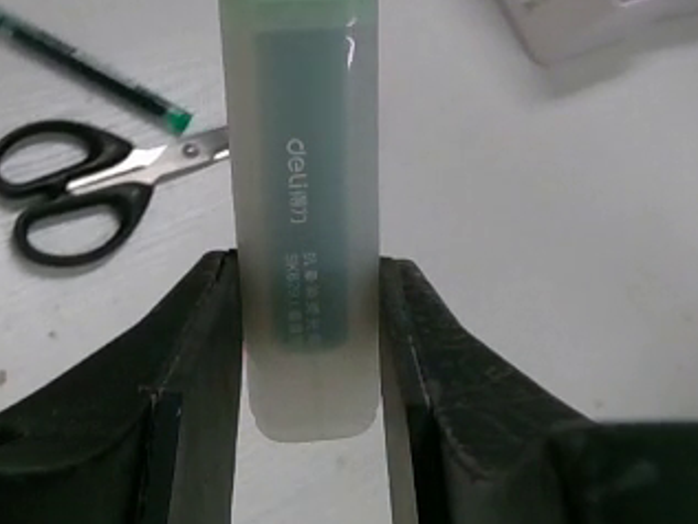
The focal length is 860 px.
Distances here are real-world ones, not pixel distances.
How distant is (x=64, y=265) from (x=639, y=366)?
0.992ft

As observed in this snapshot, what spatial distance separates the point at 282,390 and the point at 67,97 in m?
0.265

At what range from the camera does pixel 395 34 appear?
0.466 metres

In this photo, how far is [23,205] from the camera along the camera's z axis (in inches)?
13.84

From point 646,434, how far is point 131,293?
34.2cm

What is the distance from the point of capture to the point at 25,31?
1.205 feet

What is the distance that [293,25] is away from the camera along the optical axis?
12.6cm

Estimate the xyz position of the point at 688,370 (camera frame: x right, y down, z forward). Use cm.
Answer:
(18.8, 6.0, 48.5)

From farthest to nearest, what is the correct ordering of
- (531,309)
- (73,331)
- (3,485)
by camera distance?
(531,309), (73,331), (3,485)

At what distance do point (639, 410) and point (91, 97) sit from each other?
1.043 ft

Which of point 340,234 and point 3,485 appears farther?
point 340,234

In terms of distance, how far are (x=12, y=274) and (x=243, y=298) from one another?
0.232 meters

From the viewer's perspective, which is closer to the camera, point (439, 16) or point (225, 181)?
point (225, 181)

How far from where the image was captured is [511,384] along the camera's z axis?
91mm

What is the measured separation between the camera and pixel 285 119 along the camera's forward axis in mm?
131

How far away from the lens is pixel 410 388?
0.090 metres

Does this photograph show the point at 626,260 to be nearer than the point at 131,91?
No

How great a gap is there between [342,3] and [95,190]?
257 millimetres

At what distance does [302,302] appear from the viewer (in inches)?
5.71

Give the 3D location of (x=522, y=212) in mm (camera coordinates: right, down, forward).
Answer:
(94, -27, 468)

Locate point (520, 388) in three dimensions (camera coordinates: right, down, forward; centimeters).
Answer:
(1.8, 1.3, 8.9)

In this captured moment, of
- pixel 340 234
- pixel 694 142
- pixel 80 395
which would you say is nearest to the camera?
pixel 80 395

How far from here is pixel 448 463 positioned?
2.49 inches
